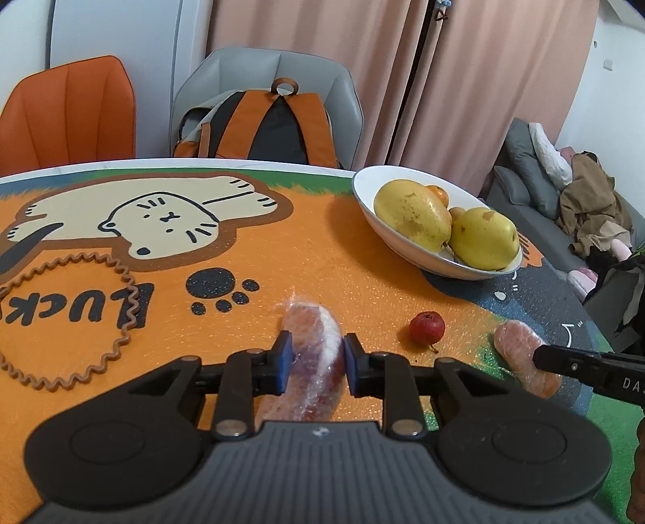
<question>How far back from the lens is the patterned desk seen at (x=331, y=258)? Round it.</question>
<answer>0.26 metres</answer>
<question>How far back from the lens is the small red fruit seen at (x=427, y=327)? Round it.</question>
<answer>0.19 metres</answer>
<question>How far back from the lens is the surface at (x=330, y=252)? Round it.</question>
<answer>0.26 metres</answer>
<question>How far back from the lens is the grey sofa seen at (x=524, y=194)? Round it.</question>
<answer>1.57 metres</answer>
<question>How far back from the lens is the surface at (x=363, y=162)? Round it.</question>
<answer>1.52 metres</answer>
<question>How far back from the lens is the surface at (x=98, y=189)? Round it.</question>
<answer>0.27 metres</answer>
